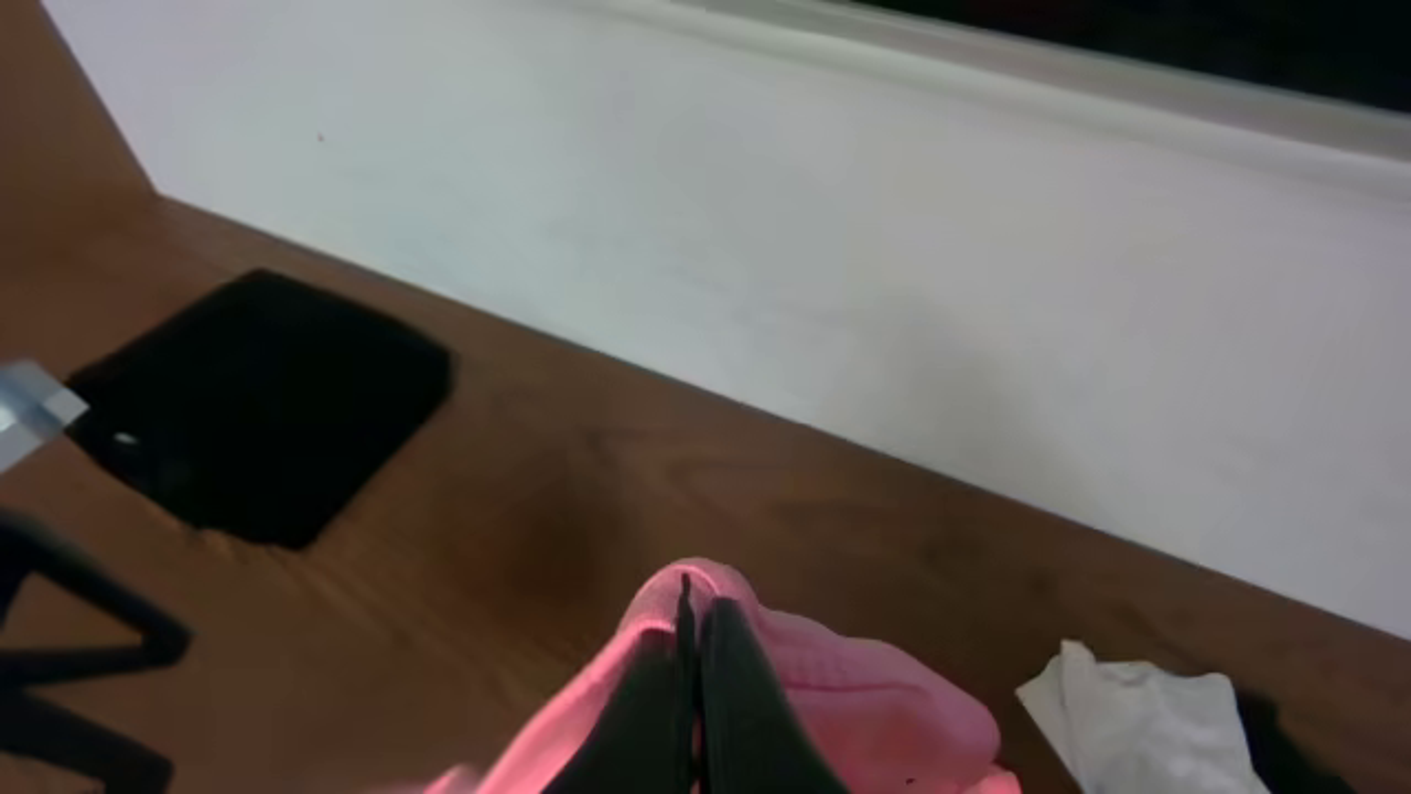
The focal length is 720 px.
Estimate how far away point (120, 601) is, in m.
0.272
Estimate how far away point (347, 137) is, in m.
0.726
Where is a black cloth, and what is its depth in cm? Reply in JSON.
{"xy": [261, 400], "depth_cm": 66.4}
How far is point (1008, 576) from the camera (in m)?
0.625
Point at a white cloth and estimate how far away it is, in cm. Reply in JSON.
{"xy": [1143, 731], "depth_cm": 51.5}
